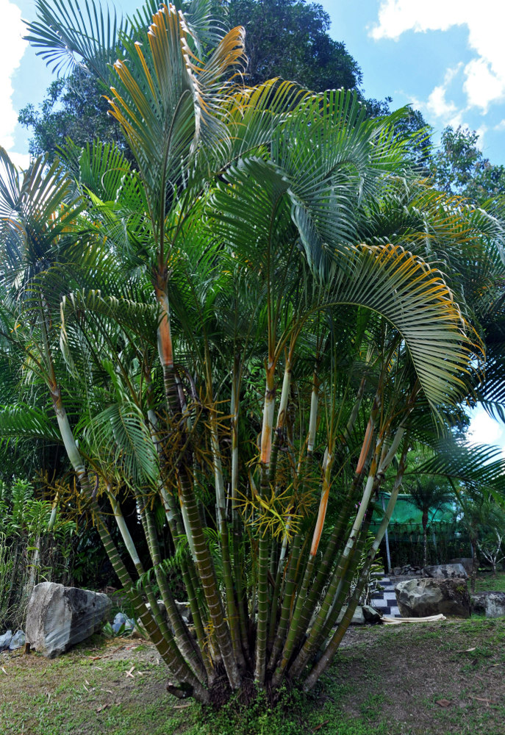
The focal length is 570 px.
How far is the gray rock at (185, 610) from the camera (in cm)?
622.3
